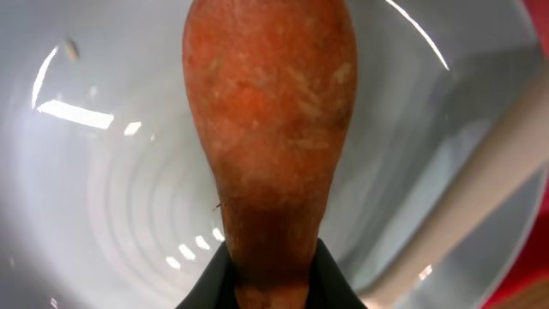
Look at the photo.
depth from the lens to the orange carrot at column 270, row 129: 2.3 inches
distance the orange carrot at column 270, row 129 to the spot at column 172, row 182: 2.1 inches
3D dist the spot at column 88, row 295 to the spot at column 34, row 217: 1.5 inches
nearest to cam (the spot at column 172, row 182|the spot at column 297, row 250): the spot at column 297, row 250
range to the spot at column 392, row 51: 3.3 inches
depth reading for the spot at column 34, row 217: 3.6 inches
